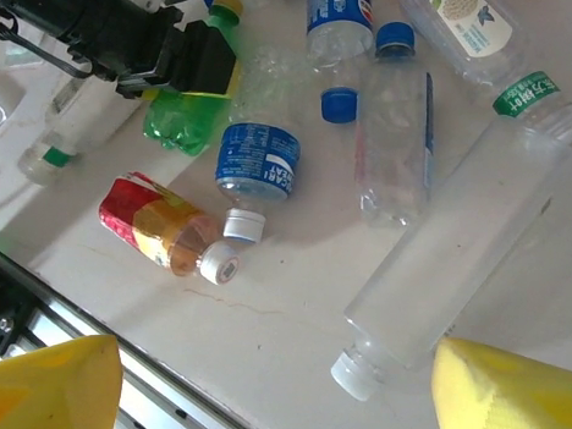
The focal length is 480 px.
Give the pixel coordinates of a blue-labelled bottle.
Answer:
[258, 157]

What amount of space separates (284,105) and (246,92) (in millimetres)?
38

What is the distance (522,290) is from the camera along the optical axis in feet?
1.078

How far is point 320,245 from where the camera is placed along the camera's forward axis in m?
0.391

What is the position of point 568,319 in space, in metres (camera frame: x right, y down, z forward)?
(0.181, 0.067, 0.315)

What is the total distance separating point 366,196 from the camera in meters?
0.334

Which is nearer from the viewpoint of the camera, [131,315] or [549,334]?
[549,334]

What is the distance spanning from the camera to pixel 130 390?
421 mm

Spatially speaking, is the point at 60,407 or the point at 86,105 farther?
the point at 86,105

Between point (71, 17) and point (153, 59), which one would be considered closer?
point (71, 17)

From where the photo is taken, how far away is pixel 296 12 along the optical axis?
0.468 metres

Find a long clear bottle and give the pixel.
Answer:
(456, 262)

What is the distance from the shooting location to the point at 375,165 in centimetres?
33.9

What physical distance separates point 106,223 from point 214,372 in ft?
0.512

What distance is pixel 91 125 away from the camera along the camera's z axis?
19.20 inches

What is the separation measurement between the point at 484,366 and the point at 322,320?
0.980ft

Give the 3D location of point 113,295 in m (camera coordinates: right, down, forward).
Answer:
(-0.165, 0.076, 0.455)

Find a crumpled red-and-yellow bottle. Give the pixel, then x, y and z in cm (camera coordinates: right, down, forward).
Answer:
[157, 225], at (-10.4, 0.9, 38.5)

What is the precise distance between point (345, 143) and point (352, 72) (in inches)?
2.34

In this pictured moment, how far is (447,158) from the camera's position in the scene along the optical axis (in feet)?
1.216
